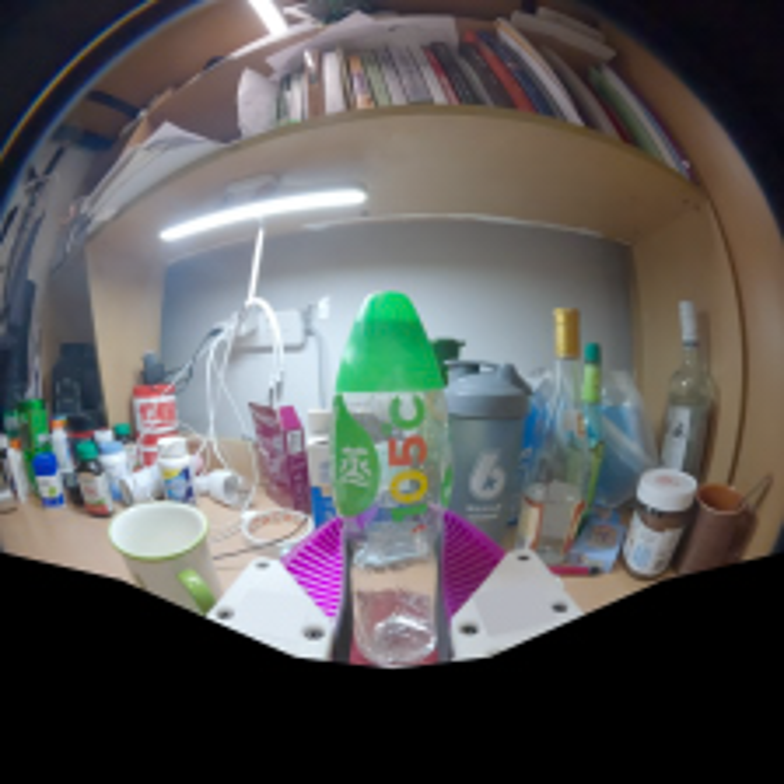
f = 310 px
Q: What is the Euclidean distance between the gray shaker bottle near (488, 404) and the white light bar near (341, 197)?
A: About 274 mm
